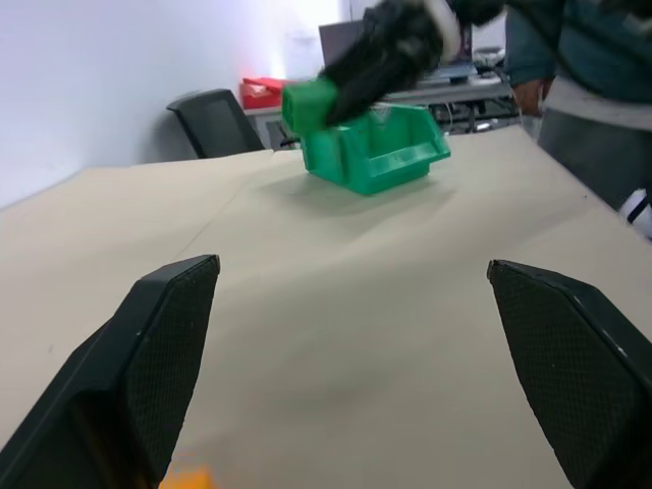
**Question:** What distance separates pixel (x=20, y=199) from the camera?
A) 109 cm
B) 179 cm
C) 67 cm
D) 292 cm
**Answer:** C)

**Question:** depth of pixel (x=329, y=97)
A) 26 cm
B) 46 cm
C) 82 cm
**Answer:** A)

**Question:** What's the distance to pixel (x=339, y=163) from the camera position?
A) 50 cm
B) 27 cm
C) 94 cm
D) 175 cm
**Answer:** A)

